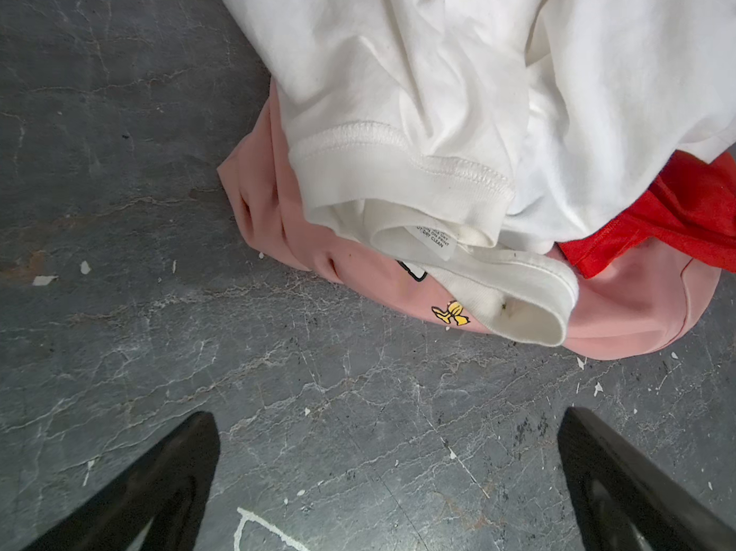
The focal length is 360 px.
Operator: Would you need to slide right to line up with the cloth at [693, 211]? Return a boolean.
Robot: True
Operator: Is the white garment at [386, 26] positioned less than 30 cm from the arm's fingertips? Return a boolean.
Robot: True
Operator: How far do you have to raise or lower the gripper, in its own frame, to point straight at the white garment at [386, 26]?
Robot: Up: 9.5 cm
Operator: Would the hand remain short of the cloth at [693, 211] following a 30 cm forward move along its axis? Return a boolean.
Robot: False
